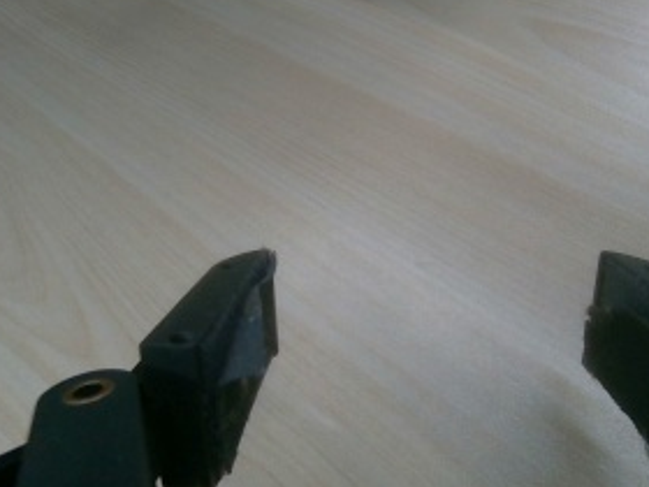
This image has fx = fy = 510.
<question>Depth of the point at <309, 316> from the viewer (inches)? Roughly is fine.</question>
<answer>about 6in</answer>
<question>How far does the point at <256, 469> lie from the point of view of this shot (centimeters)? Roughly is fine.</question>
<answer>about 13cm</answer>
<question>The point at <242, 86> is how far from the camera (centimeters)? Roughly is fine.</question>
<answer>about 21cm</answer>
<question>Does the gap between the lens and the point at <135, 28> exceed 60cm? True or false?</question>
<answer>false</answer>
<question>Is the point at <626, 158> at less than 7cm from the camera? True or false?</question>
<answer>false</answer>
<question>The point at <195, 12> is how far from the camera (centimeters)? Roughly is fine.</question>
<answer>about 25cm</answer>
